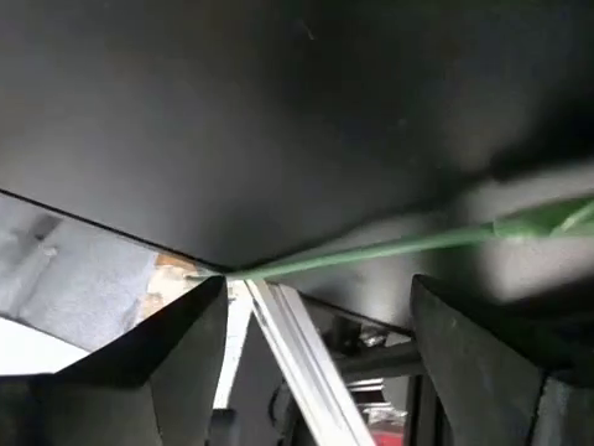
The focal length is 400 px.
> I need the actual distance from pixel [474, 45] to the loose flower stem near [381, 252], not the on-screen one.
7.6 cm
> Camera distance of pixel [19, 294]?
58.9 cm
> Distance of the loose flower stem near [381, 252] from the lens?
13.2 cm
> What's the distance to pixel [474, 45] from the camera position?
6.7 cm
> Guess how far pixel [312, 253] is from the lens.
15.3 cm
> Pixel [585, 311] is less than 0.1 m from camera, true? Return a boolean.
false
